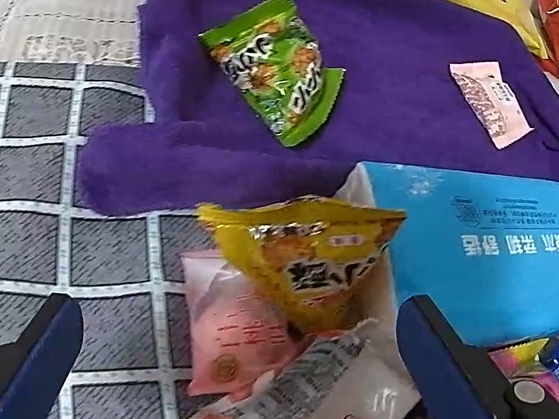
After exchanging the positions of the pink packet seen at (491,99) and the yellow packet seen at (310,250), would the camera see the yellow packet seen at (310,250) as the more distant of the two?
yes
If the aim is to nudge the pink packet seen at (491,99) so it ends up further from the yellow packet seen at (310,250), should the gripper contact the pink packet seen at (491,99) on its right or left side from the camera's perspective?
left
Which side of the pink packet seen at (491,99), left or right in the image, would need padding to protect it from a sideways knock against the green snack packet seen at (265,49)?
left
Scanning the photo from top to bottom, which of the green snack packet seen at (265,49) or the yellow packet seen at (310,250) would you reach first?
the green snack packet
